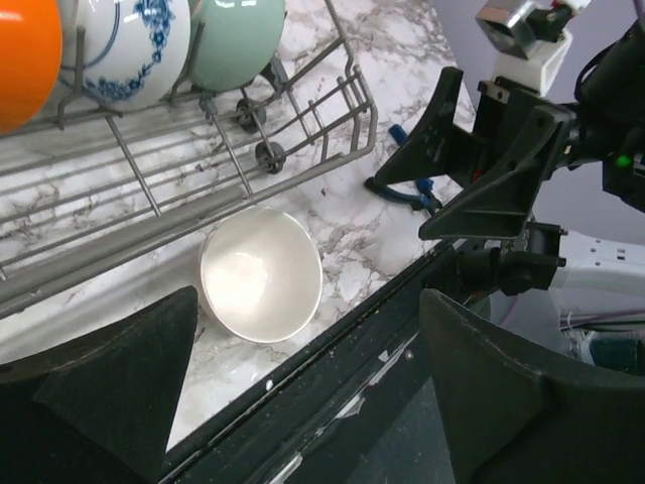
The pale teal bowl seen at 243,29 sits 242 millimeters from the gripper's fingertips.
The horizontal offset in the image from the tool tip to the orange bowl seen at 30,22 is 151 millimeters to the left.
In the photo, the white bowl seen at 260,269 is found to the left of the gripper.
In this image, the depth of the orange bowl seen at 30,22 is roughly 209 millimeters.
